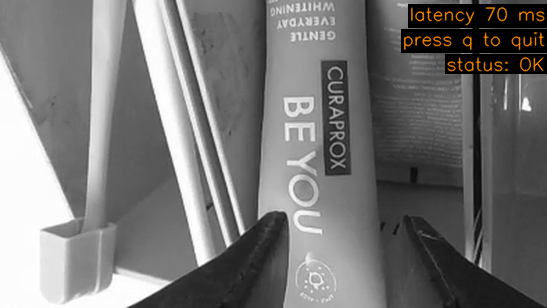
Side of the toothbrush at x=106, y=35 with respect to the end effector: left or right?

left

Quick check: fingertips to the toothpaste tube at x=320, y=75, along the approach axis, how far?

3.6 cm

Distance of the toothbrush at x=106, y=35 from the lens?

18.1 cm

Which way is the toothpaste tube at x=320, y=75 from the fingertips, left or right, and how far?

left by 0.6 cm

